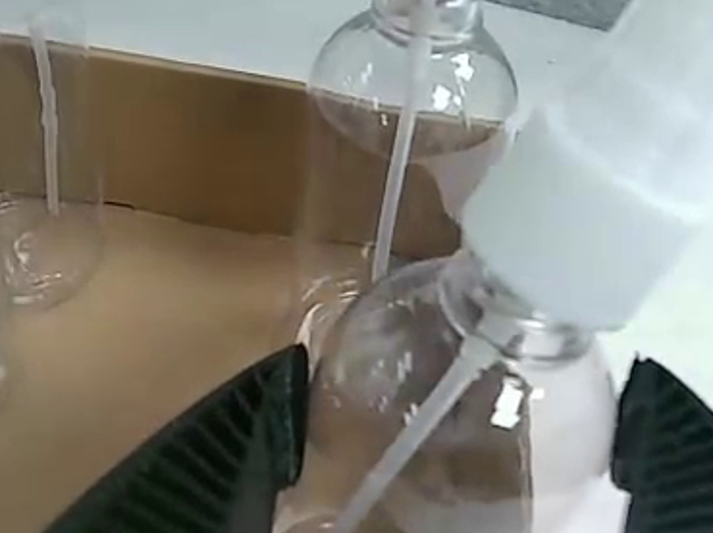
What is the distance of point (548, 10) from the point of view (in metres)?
0.376

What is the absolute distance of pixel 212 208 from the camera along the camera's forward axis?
0.832 ft

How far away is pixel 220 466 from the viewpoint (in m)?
0.111

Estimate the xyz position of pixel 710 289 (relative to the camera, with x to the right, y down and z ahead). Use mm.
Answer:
(116, 8, 282)

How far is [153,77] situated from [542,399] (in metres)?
0.147

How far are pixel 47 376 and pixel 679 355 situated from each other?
7.06 inches

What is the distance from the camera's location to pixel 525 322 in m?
0.105

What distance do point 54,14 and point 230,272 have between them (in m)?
0.086

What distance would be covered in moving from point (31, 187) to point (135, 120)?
0.032 meters

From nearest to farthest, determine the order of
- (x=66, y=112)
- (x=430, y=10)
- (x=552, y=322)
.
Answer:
(x=552, y=322), (x=430, y=10), (x=66, y=112)

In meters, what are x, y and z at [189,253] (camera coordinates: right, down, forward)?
(-0.048, -0.004, 0.252)

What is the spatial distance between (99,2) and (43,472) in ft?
0.712

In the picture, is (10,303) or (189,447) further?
(10,303)

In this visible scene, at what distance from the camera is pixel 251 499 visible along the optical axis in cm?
11.1

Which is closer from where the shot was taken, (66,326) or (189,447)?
(189,447)

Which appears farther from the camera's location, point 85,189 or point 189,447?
point 85,189

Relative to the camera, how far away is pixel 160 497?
10.1 cm

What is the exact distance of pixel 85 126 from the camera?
223 millimetres

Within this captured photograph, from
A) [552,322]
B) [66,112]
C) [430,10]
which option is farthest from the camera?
[66,112]

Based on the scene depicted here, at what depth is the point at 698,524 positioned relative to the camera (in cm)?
9.4

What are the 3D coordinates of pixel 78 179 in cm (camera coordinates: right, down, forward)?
(-7.3, -2.3, 23.1)

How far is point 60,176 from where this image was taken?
8.89 inches
